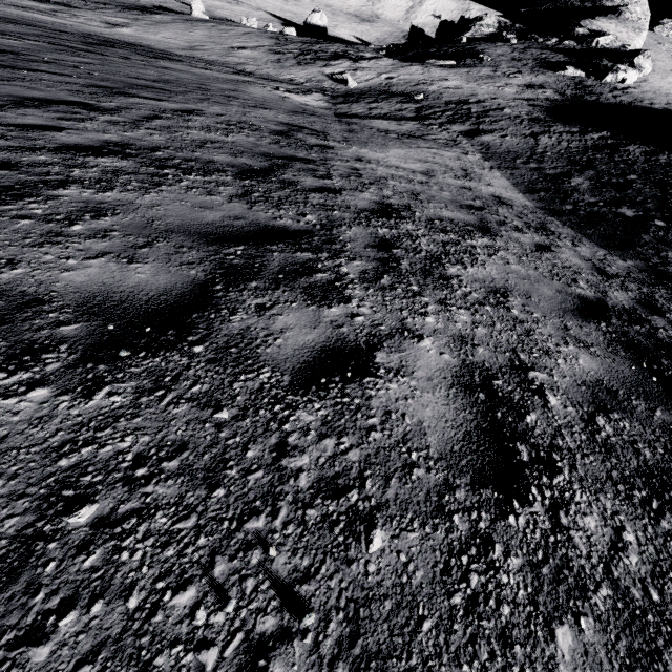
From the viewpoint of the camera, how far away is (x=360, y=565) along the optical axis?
1265 millimetres

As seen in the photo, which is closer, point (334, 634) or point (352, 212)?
point (334, 634)

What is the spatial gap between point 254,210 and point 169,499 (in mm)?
3457

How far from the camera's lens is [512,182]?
11820 mm

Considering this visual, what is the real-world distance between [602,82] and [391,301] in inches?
1676

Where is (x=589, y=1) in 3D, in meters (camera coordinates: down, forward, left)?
(-48.15, 48.38, -36.51)

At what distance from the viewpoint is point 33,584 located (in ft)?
3.39

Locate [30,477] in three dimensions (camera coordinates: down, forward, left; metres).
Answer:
(0.53, 1.26, 1.15)

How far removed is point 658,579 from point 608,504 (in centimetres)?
34

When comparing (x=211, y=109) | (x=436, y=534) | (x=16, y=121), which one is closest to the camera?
(x=436, y=534)

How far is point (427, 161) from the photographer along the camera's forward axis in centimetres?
1070

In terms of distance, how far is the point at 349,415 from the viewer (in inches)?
72.0

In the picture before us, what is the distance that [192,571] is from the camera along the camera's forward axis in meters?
1.14

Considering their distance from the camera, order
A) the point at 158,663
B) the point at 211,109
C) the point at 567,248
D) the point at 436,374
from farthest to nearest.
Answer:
the point at 211,109 → the point at 567,248 → the point at 436,374 → the point at 158,663

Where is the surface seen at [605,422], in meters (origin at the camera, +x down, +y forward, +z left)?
(0.61, 2.35, -1.88)

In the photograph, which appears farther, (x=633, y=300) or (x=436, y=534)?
(x=633, y=300)

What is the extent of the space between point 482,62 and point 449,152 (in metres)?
29.3

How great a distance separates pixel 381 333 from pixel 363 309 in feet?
1.05

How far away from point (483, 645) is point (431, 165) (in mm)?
11500

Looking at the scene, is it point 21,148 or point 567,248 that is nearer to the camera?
point 21,148

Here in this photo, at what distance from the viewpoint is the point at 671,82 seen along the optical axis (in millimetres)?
32938

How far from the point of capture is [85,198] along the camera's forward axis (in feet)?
10.7

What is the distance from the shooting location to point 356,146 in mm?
9766
